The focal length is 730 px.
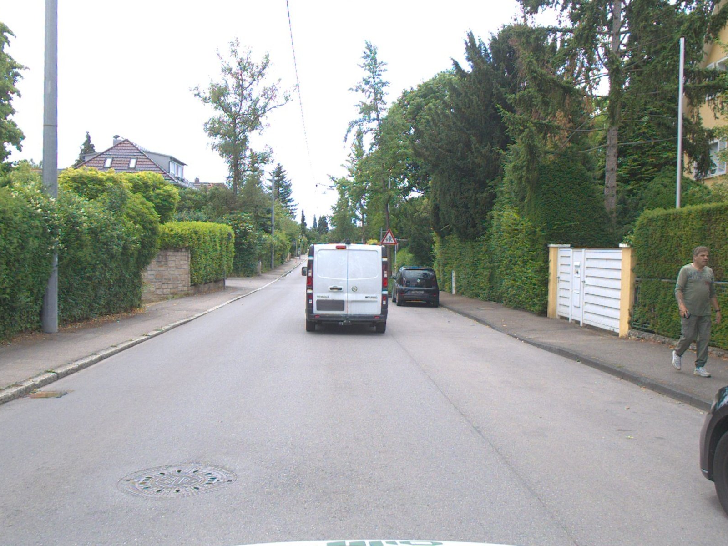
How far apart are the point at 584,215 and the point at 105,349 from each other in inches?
542

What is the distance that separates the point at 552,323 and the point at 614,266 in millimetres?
2362

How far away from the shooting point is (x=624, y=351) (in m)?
12.8

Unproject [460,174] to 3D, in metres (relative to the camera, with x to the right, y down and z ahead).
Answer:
(3.86, -3.72, 29.40)

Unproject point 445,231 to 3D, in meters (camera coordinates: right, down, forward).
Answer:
(4.14, -2.01, 37.63)

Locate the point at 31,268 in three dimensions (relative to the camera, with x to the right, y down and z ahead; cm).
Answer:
(-590, -7, 1289)

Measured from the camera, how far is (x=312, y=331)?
1646cm

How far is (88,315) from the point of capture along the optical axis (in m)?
17.0

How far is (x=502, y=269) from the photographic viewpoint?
1032 inches

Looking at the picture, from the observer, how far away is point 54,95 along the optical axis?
46.5ft

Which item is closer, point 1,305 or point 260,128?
point 1,305

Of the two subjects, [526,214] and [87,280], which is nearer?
[87,280]

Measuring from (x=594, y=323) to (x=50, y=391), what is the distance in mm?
13837

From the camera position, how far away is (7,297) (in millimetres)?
12413

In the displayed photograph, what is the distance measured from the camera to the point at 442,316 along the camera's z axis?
72.9 feet

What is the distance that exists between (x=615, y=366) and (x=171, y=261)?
70.3 ft

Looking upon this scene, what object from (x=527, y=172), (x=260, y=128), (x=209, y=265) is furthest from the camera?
(x=260, y=128)

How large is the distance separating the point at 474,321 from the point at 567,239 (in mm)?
3493

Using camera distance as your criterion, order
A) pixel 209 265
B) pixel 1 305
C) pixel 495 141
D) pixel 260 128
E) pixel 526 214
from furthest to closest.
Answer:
1. pixel 260 128
2. pixel 209 265
3. pixel 495 141
4. pixel 526 214
5. pixel 1 305

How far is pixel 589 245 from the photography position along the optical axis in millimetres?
21197

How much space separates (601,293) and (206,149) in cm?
4656

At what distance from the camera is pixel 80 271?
15.9 meters

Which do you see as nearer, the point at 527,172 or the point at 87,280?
the point at 87,280
